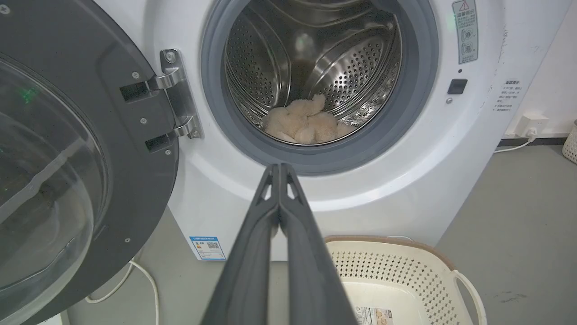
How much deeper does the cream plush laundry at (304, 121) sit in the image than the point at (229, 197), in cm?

~9.2cm.

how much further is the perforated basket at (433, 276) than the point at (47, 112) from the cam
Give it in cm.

~24.3cm.

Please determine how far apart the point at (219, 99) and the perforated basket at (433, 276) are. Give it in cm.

~57.2cm.

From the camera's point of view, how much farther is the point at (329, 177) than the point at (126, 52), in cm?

~18.0cm.

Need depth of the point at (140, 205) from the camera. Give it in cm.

~34.3cm.

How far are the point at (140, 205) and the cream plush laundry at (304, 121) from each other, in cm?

~38.9cm.

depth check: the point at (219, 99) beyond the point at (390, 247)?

No.

